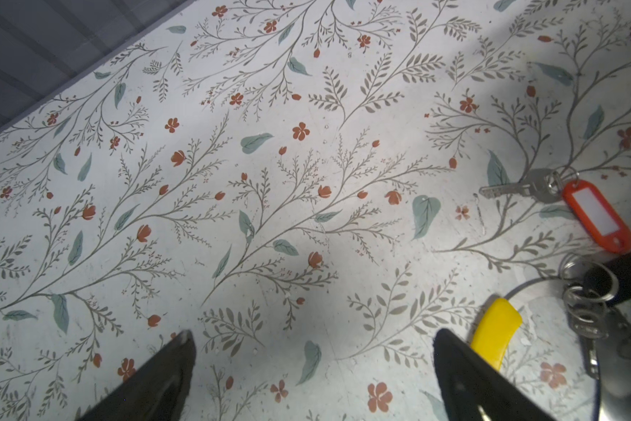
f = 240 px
**Suppose another picture is butted against this photo's left edge. Is the yellow segment nearer that shared border than the opposite edge?**
No.

**If you stood where the camera is, facing the same way, which way, left or right, would you turn your head to look straight at the yellow segment?**
Right.

